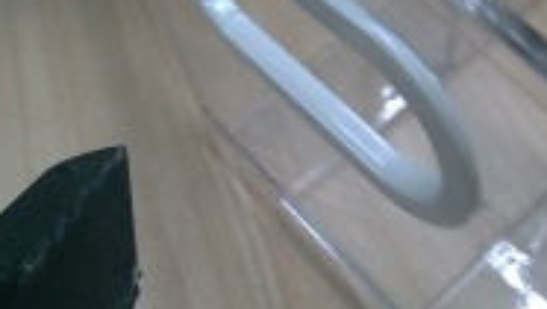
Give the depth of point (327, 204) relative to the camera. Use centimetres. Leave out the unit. 21.5
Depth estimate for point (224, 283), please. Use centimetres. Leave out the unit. 20.8
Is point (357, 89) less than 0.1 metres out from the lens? no
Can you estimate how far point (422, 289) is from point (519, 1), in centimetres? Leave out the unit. 12.4
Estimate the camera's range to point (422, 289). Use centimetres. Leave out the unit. 19.5
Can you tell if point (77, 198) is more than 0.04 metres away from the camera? yes
